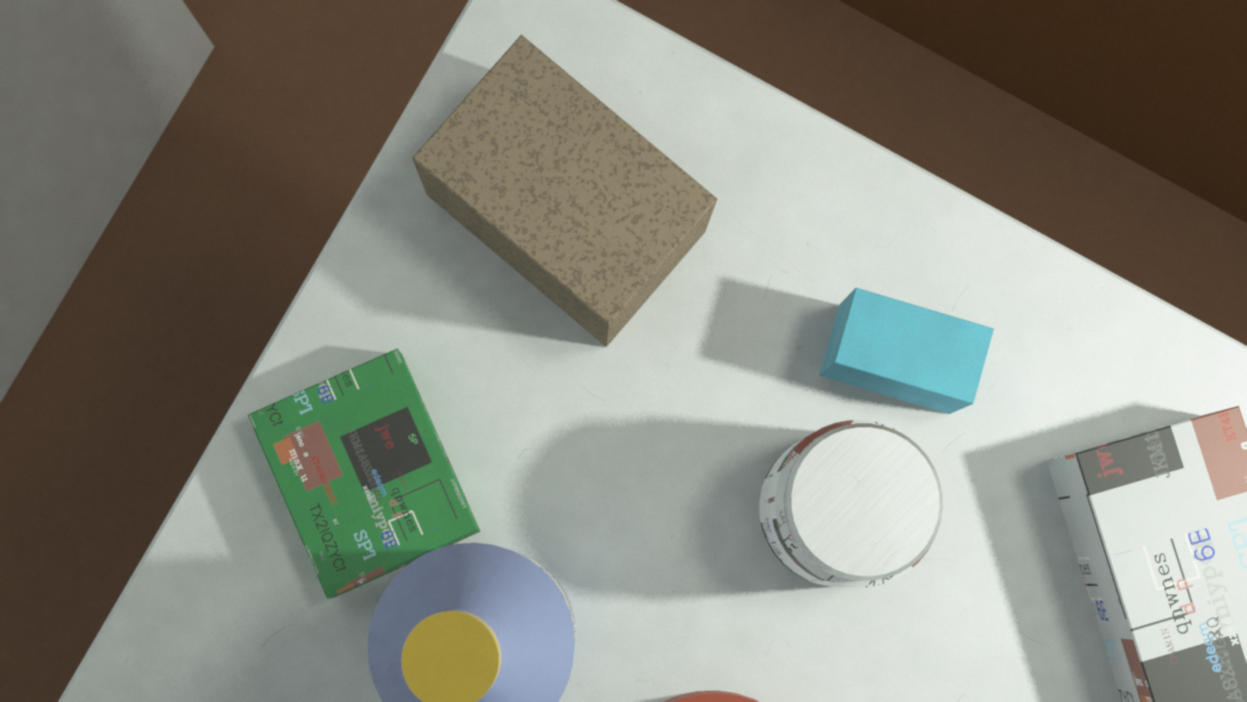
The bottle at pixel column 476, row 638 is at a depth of 59.1 cm.
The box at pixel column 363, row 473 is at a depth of 87.0 cm.
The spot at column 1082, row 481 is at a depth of 85.2 cm.
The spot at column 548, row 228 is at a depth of 82.7 cm.
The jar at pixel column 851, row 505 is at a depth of 80.2 cm.
